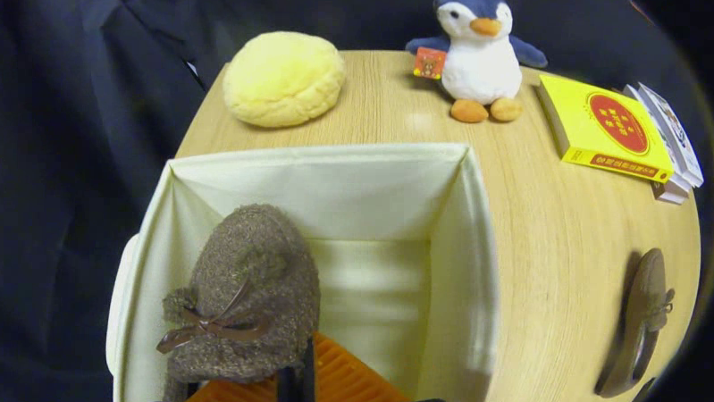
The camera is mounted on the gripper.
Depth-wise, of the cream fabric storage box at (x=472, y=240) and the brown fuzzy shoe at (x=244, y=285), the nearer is the brown fuzzy shoe.
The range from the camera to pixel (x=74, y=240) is 425 mm.
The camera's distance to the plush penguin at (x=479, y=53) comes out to 305 mm.
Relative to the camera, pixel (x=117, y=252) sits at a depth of 555 mm.
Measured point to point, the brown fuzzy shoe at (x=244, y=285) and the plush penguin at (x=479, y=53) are 384 mm apart.
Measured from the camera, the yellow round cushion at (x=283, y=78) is 307 mm away.
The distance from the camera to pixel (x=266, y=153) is 169 mm.
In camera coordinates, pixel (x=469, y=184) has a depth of 153 mm.
